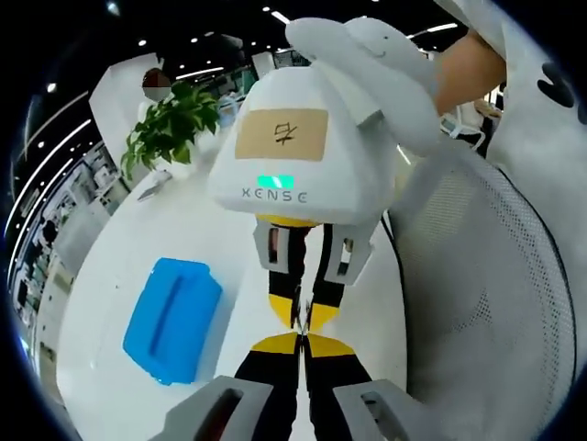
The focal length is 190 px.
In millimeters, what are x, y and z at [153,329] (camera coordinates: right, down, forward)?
(-239, 146, 214)

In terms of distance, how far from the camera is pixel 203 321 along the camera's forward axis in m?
0.21

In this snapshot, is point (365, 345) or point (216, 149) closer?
point (365, 345)

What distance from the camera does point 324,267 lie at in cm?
13.1

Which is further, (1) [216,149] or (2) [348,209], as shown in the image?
(1) [216,149]

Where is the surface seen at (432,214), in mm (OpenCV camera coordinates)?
(166, -30, 208)

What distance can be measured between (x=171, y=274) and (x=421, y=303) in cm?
37.5

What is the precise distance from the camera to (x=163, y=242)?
1.194ft

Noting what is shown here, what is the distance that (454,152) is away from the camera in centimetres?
16.7

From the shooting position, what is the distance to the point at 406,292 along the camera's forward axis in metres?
0.22

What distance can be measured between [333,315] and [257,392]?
10.4 centimetres

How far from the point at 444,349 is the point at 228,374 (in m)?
0.24

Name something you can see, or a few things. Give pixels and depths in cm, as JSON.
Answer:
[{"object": "blue container", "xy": [170, 317], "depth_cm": 23.5}]

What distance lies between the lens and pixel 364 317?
20.3 cm

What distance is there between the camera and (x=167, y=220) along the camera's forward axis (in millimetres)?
420

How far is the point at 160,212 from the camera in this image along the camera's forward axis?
460mm

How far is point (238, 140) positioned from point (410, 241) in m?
0.26

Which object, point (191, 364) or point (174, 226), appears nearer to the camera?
point (191, 364)
